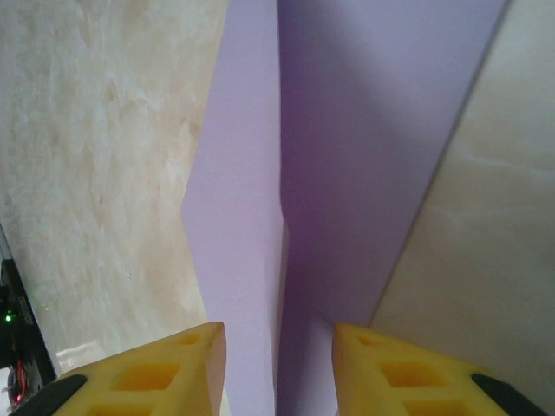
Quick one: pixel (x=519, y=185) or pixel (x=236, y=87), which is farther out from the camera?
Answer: pixel (x=236, y=87)
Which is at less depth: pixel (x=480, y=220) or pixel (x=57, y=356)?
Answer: pixel (x=480, y=220)
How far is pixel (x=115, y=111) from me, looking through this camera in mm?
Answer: 203
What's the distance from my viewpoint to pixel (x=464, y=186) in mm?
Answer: 79
